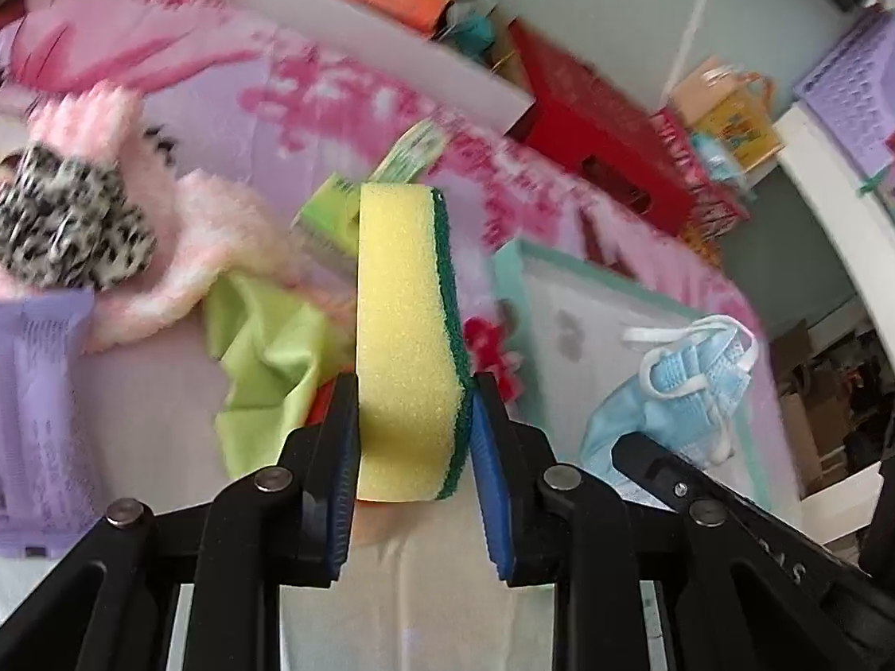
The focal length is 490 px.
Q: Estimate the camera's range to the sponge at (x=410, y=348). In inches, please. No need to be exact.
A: 5 inches
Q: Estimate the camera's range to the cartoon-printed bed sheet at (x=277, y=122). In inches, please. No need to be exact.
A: 12 inches
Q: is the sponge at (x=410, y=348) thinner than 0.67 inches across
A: Nope
